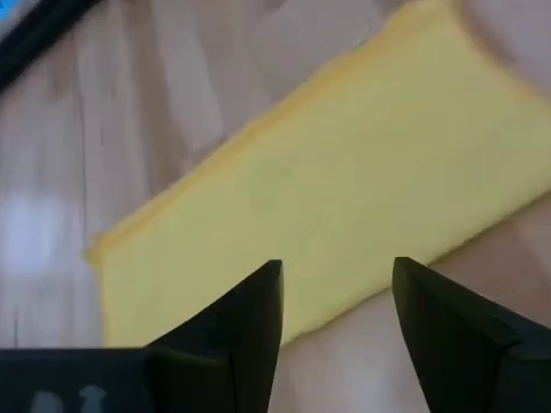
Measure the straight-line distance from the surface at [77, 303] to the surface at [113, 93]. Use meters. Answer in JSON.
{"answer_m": 0.202}
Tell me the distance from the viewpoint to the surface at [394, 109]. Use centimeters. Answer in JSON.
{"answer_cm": 20.7}
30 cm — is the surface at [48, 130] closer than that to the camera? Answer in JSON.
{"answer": false}
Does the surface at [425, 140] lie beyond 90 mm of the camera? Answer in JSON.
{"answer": true}
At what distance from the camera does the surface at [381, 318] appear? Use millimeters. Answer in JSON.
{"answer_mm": 178}
